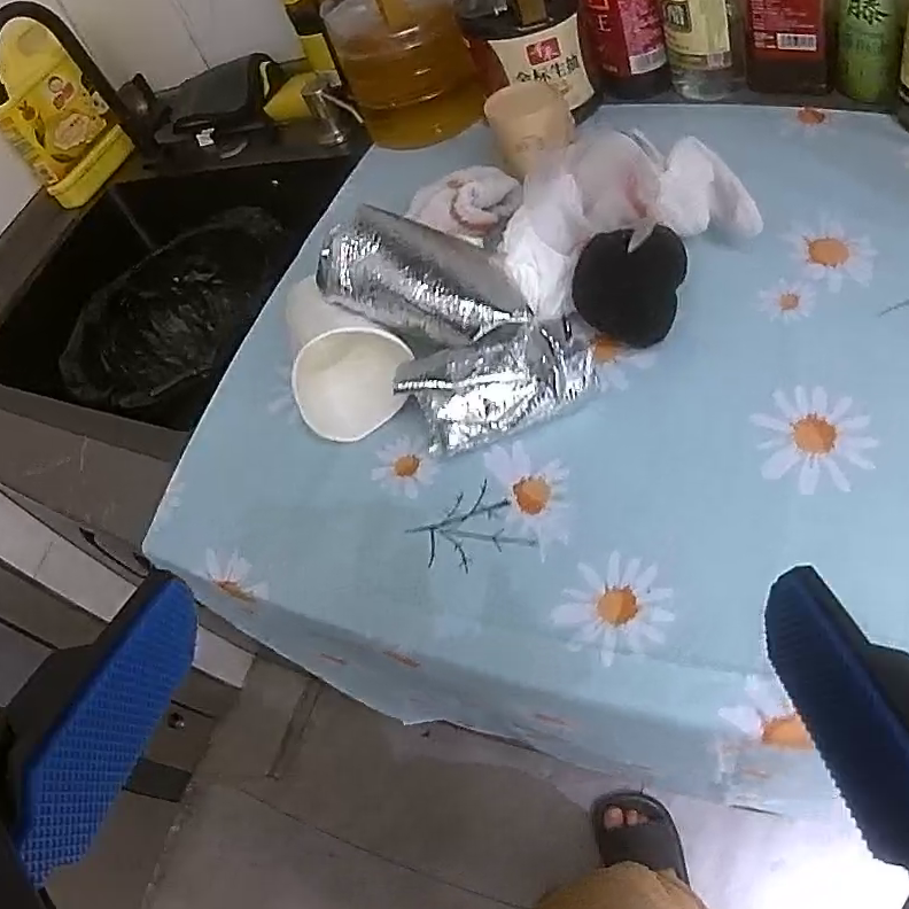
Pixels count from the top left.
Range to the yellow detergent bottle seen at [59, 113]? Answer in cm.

69 cm

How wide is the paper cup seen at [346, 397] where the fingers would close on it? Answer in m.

0.07 m

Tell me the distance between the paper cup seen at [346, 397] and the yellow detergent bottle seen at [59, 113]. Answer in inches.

24 in

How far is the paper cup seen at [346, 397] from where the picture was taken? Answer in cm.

39 cm

